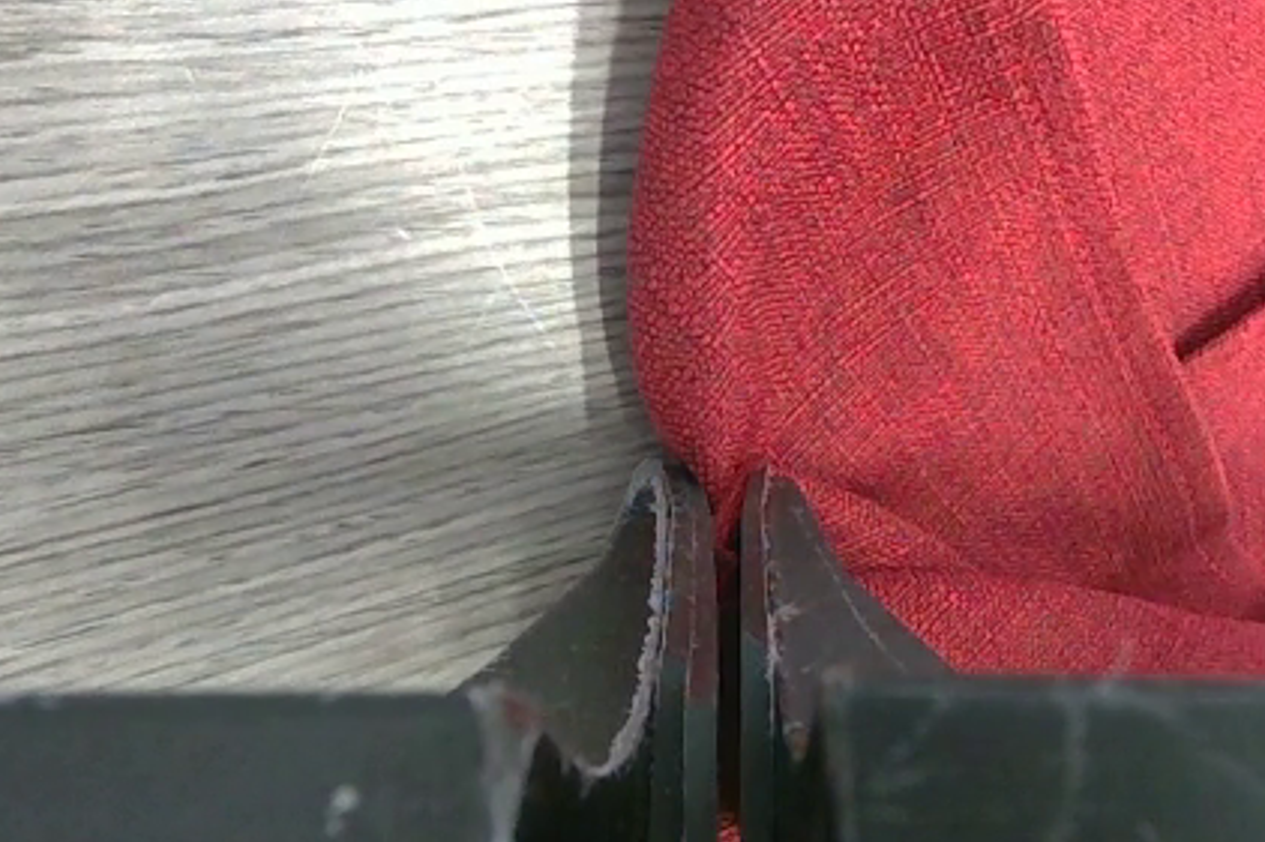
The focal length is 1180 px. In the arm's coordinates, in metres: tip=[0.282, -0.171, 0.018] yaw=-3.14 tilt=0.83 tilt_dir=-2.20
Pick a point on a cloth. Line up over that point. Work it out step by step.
Cloth: at (1176, 88)
Where the gripper would land: (695, 485)
Error right in the image ≈ 0.089 m
Error up in the image ≈ 0.051 m
Image right, in the arm's axes = (cos(yaw), sin(yaw)) = (cos(-3.14), sin(-3.14)) = (-1.000, -0.002)
Image up, in the arm's axes = (-sin(yaw), cos(yaw)) = (0.002, -1.000)
Move = error right × image right + error up × image up = 0.089 × (-1.000, -0.002) + 0.051 × (0.002, -1.000) = (-0.089, -0.051) m
Goal = tip + move = (0.282, -0.171) + (-0.089, -0.051) = (0.193, -0.222) m
Distance to move = √((-0.089)² + (-0.051)²) = 0.103 m
Already lined up (within 0.02 m)? 0.103 ≥ 0.02, so no
